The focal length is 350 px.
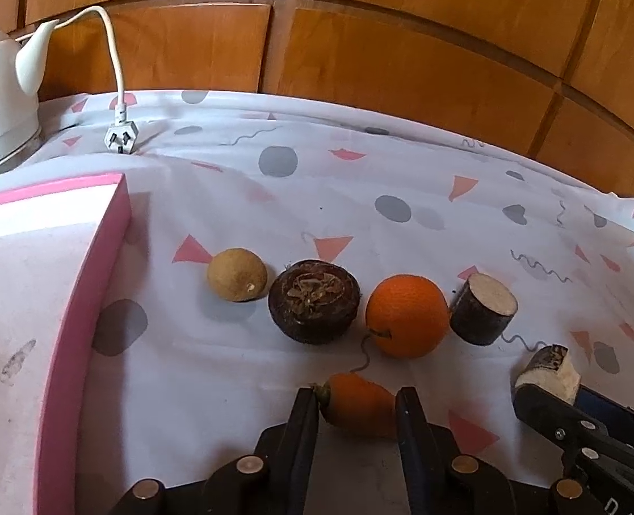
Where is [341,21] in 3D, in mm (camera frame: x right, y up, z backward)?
(19, 276, -337)

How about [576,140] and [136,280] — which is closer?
[136,280]

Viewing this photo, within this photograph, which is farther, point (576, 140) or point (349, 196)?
point (576, 140)

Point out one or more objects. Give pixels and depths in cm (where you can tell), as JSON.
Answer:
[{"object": "small carrot", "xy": [360, 405], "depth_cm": 11.2}, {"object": "pink box", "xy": [74, 319], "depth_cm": 10.8}, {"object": "dark round water chestnut", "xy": [313, 300]}, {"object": "tan longan", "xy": [236, 274], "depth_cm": 15.7}]

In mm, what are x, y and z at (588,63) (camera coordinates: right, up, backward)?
(369, 301, -329)

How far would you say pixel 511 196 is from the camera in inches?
11.89

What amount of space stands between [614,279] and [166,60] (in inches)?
22.50

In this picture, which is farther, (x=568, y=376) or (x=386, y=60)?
(x=386, y=60)

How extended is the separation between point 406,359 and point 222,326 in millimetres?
88

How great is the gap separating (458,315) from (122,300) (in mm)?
174

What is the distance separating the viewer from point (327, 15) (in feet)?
1.09

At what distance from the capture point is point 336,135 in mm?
358

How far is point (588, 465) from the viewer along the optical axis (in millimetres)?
69

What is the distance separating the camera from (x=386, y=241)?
0.767ft

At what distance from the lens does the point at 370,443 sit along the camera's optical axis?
0.12 metres

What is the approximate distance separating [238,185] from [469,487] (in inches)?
9.12

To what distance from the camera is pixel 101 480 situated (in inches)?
3.38

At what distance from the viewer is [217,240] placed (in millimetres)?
198
